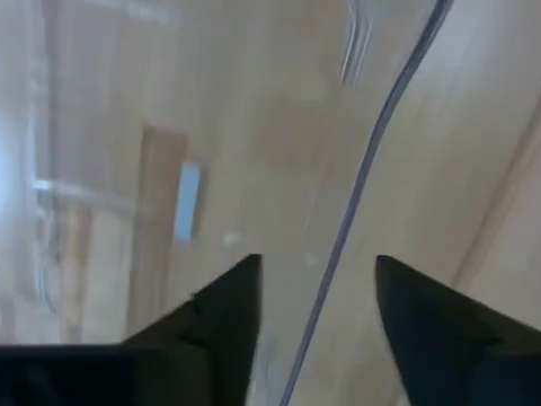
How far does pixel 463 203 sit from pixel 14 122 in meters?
0.225

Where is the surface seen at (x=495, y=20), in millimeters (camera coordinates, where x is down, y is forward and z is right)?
(-69, 134, 85)

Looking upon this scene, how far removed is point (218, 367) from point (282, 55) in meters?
0.129

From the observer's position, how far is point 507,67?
138mm

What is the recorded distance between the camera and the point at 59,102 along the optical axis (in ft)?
0.600

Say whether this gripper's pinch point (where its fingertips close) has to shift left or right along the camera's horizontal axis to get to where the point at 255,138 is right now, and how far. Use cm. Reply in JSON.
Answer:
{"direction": "left", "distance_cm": 2.2}

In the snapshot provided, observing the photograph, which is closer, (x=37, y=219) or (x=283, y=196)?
(x=283, y=196)

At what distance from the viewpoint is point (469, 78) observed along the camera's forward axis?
142 millimetres

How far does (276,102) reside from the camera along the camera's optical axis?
161mm

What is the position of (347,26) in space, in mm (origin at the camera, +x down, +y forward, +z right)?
(-71, 145, 31)

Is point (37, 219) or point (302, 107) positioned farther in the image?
point (37, 219)

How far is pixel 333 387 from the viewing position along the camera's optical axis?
0.692 feet

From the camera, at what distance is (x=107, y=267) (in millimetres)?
213

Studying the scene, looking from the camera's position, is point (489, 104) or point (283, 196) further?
point (283, 196)

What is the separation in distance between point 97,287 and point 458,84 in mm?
217

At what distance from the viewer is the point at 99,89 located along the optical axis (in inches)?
6.94

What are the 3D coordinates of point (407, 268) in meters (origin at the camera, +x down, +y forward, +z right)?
(0.017, 0.093, 0.035)

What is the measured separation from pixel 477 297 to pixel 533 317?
0.029 meters

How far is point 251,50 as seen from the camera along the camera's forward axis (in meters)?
0.155

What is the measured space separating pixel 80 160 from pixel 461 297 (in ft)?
0.609

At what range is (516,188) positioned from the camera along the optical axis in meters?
0.153

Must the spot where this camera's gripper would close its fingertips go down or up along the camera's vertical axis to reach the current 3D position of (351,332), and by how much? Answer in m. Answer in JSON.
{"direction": "down", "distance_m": 0.050}

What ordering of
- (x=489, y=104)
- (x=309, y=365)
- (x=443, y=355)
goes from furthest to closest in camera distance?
(x=309, y=365) > (x=489, y=104) > (x=443, y=355)

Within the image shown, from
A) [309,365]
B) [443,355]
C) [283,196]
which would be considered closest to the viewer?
[443,355]

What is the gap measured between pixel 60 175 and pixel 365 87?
0.162m

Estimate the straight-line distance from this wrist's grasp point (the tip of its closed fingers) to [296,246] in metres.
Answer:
0.074

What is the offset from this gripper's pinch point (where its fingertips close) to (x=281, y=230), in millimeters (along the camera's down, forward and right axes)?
(-6, 73, -9)
